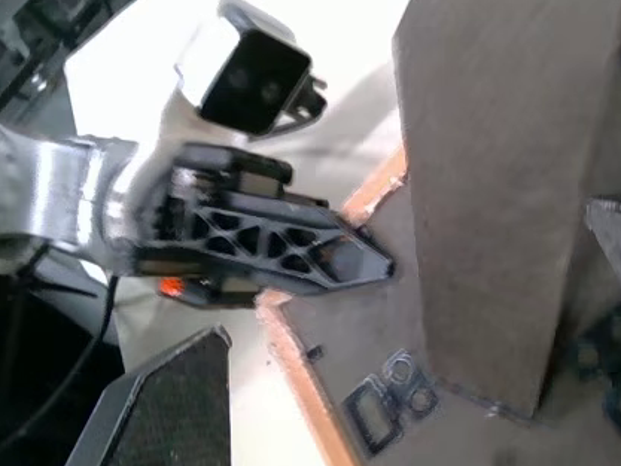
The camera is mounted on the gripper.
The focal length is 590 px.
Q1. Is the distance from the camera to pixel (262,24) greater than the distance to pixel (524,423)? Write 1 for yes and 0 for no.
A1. 1

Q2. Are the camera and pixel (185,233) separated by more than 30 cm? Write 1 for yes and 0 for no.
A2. 0

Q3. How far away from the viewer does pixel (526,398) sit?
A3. Roughly 13.1 cm.

